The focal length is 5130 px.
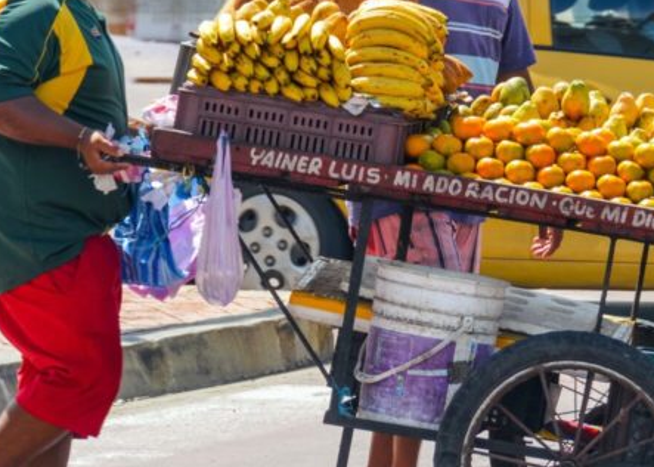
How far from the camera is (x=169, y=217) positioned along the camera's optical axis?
1258 centimetres

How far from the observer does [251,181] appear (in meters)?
12.2

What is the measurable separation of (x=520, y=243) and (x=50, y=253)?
328 inches

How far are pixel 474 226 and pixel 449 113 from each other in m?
0.65

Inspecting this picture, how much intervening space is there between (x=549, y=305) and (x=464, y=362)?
0.52m

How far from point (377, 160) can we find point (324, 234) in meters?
8.61

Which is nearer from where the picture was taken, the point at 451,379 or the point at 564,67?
the point at 451,379

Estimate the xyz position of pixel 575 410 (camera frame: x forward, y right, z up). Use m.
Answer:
(12.17, 0.59, -0.42)

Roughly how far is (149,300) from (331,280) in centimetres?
756

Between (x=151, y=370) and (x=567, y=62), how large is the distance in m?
2.92

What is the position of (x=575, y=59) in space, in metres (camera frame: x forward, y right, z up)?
(20.31, 0.98, 0.69)

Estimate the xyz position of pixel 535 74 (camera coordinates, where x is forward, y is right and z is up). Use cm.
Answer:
(2033, 83, 63)

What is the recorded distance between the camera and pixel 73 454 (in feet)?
52.0

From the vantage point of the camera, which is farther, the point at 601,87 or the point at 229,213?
the point at 601,87

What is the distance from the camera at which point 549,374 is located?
12055 mm

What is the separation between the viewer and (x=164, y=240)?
1257cm

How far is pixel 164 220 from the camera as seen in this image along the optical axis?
495 inches

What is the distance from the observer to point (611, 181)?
1205cm

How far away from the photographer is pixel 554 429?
12.2 metres

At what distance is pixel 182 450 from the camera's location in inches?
629

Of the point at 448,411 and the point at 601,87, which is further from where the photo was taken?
the point at 601,87
